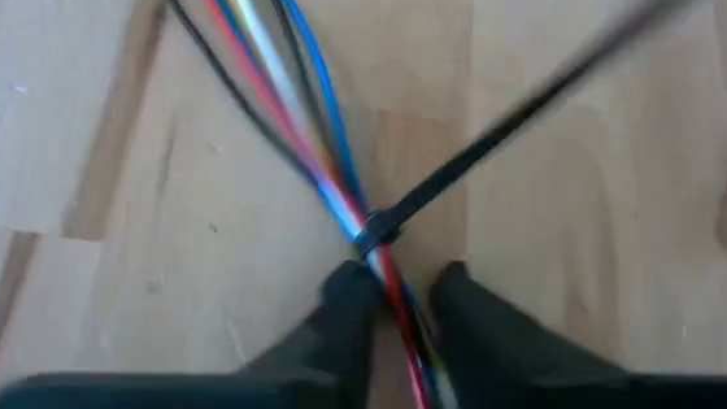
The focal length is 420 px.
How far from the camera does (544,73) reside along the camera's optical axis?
0.11 metres

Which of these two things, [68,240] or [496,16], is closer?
[68,240]

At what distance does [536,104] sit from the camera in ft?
0.34

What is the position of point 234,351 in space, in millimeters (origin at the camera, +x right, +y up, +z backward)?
(-26, -29, -83)

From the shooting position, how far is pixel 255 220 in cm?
8.7

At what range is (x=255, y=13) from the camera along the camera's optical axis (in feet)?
0.32

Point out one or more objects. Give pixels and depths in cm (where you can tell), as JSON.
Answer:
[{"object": "cables", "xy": [332, 179]}, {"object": "ziptie", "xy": [375, 227], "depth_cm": 8.9}]

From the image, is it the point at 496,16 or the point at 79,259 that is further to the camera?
the point at 496,16

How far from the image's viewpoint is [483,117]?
0.10 meters

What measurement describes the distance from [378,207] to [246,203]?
0.092 feet

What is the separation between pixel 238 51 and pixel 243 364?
6.8cm

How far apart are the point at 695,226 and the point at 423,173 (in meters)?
0.07

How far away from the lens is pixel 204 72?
9.3 centimetres

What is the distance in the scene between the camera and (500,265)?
94 mm

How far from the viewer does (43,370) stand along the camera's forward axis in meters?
0.08

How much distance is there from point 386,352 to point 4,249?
3.14 inches

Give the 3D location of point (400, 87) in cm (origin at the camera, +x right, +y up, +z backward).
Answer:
(0.8, 2.7, -9.8)
